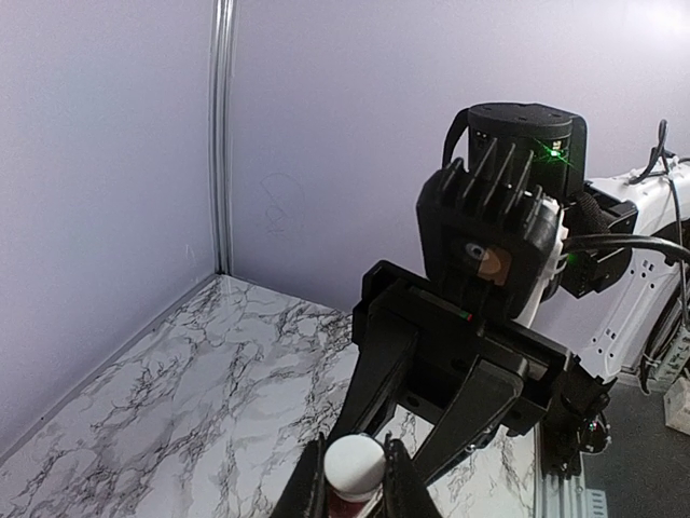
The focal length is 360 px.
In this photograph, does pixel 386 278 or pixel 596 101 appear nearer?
pixel 386 278

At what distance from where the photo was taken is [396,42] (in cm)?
53.4

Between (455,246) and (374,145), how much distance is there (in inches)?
22.50

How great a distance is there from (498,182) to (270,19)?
0.698 meters

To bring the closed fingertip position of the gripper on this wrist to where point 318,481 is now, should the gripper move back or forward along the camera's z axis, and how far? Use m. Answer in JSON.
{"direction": "back", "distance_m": 0.023}

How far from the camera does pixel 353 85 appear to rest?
592 mm

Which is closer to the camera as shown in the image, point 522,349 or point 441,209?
point 441,209

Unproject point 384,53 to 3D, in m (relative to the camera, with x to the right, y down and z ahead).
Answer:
(0.056, -0.362, 0.548)

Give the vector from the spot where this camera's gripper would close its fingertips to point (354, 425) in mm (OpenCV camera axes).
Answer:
(0, 5, 31)

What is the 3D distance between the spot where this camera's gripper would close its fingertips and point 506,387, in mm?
64

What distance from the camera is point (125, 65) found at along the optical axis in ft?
1.449

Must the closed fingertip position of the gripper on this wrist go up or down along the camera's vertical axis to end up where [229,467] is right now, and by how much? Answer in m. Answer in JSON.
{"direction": "down", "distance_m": 0.212}

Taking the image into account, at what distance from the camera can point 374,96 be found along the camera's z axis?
1.934 feet

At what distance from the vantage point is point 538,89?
49.0cm

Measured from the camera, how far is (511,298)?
102 mm

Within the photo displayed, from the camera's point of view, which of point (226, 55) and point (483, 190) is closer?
point (483, 190)

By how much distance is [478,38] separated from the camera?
48.7 cm

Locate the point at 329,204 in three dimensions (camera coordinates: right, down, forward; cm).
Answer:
(-4.4, -12.1, 70.9)

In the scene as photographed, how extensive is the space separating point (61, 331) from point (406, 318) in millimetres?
577

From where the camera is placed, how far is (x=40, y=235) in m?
0.387

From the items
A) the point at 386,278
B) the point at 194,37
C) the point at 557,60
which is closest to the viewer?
the point at 386,278

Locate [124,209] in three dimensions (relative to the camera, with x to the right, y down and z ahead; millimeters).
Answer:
(-390, -96, 537)

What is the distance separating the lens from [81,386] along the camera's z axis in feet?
1.536

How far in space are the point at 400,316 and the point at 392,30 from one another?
564 mm

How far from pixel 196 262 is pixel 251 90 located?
1.287 ft

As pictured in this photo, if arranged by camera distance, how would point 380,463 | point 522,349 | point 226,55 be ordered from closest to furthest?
point 380,463
point 522,349
point 226,55

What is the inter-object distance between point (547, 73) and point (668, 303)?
51.7 centimetres
